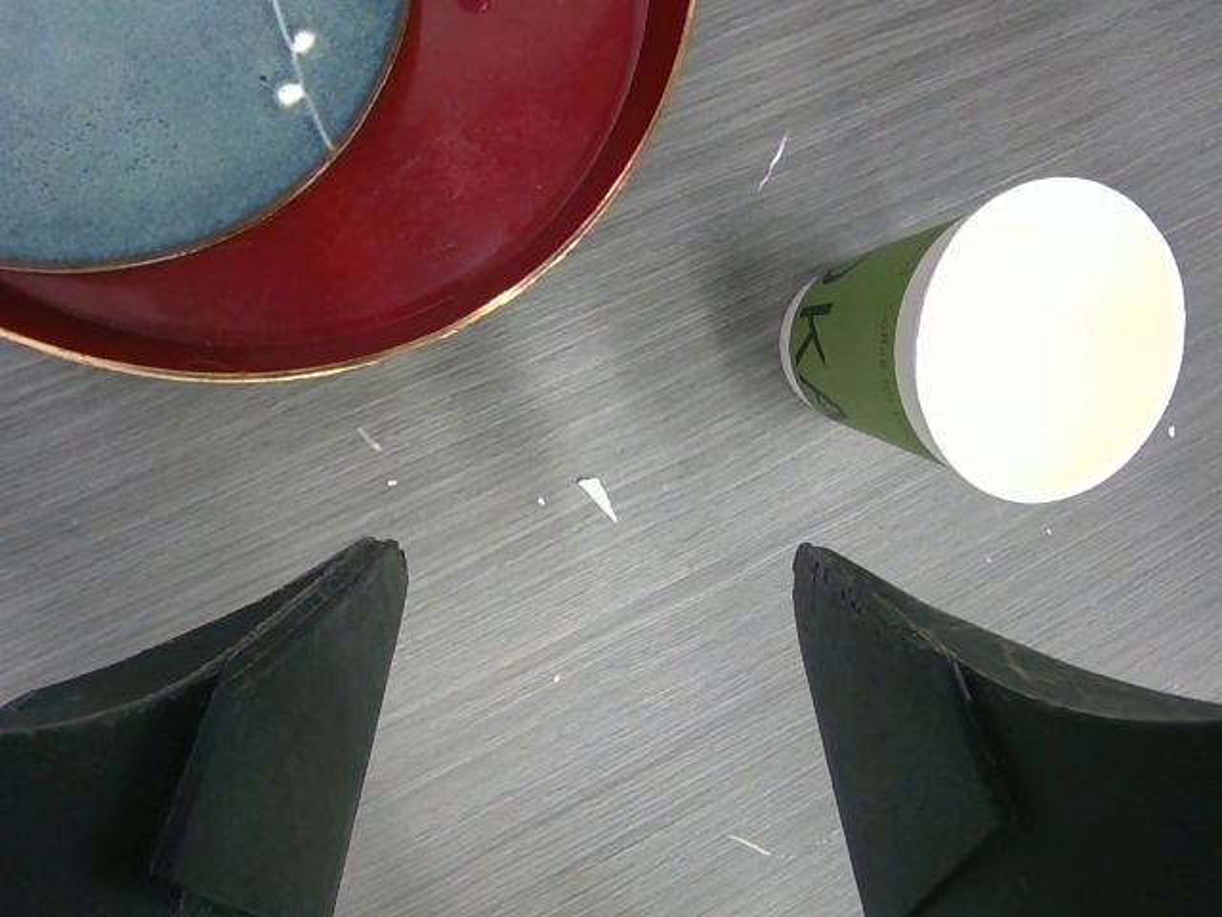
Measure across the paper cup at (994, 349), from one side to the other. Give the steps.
Real span ≈ 8.3 cm
Edges: (941, 228), (1060, 498)
Span in the image = √((1060 − 941)² + (498 − 228)²) = 295 px
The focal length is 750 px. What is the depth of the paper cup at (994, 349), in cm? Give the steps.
Distance from the camera = focal length × real span / span in the image = 750 × 8.3 / 295 = 21.1 cm
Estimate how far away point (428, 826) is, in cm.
29.8
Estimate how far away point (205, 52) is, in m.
0.225
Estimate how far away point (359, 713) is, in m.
0.122
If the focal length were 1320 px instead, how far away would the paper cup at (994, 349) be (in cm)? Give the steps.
Distance from the camera = focal length × real span / span in the image = 1320 × 8.3 / 295 = 37.1 cm
